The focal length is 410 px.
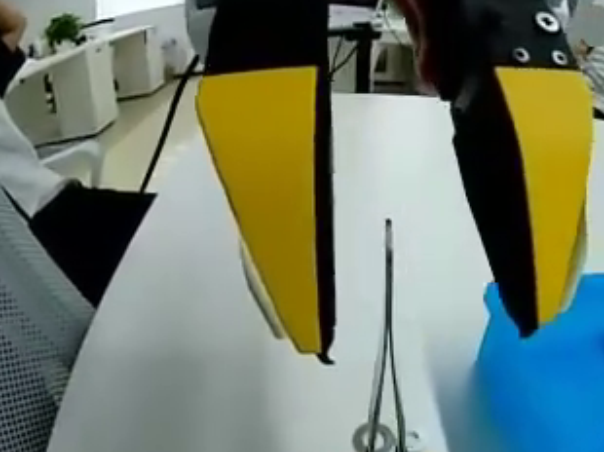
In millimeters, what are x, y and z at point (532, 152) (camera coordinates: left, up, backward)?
(-39, 14, -63)

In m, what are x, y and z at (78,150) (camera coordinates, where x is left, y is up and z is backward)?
(0.585, 0.204, -0.945)

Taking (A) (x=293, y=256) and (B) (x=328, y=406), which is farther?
(B) (x=328, y=406)

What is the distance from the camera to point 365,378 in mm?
204

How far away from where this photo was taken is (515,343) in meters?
0.154

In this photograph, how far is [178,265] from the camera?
0.967ft

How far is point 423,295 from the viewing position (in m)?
0.256

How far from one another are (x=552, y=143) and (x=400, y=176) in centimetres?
34.8

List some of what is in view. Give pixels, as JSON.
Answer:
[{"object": "tweezers", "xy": [386, 328]}]

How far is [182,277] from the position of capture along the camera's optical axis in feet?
0.931

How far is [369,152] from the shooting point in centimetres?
45.4

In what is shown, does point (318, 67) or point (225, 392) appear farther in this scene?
point (225, 392)

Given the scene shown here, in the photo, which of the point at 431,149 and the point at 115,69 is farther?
the point at 115,69

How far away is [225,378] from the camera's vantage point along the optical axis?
0.209m

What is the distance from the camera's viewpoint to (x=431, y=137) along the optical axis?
500 mm

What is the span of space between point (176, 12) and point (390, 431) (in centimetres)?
459.8

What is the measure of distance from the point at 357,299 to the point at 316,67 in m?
0.204

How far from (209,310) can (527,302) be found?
0.706 ft
